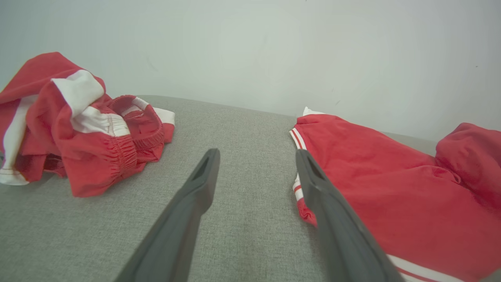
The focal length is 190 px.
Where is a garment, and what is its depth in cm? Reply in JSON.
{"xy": [87, 136], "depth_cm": 16.2}
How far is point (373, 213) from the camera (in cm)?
20.8
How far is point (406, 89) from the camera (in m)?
0.569
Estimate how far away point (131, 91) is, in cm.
58.4
